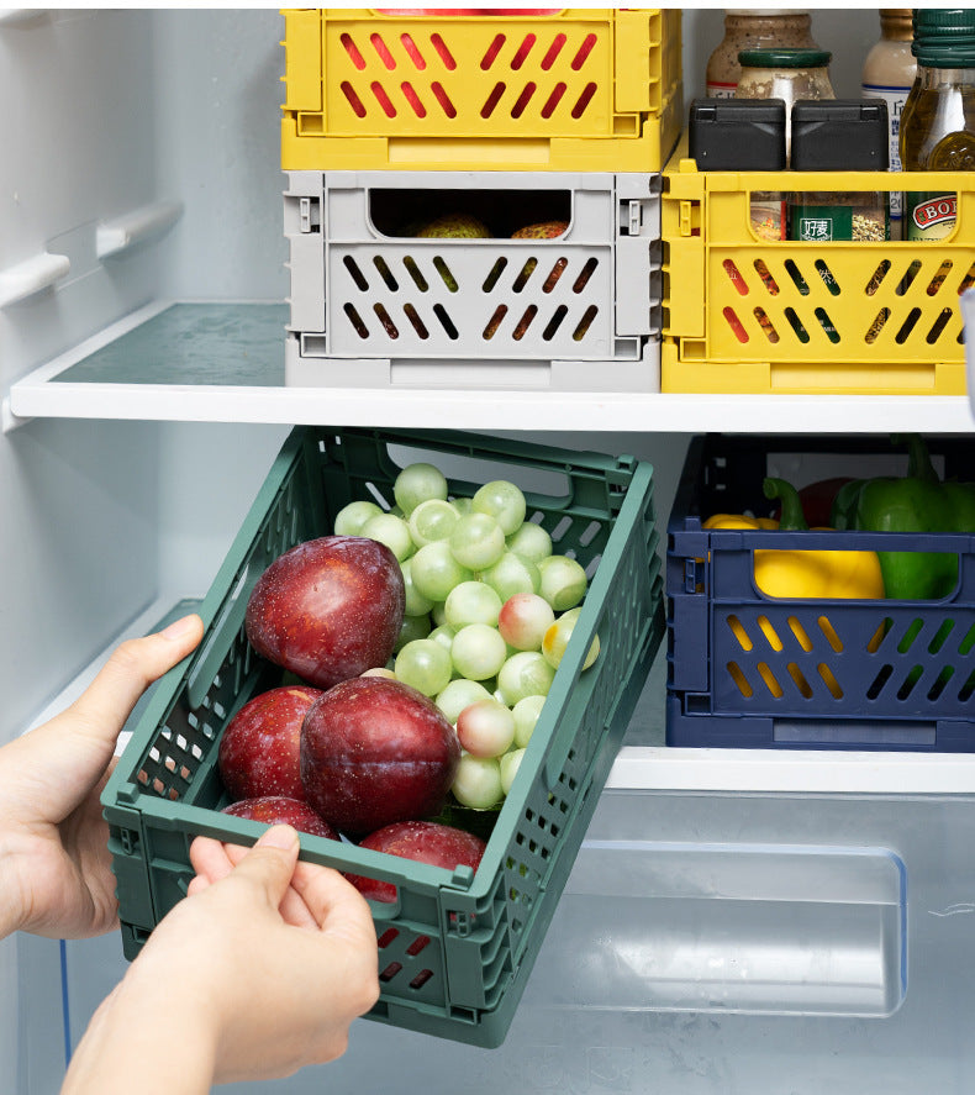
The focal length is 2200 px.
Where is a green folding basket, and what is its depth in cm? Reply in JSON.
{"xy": [552, 788], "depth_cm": 88.9}
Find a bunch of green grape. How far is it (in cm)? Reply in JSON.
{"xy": [475, 614], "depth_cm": 96.8}
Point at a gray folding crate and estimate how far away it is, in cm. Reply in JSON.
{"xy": [473, 282], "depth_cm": 97.8}
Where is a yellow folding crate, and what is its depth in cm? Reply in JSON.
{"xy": [481, 89], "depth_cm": 95.6}
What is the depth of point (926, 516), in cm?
102.5
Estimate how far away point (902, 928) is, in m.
1.12
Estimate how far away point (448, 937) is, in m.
0.84
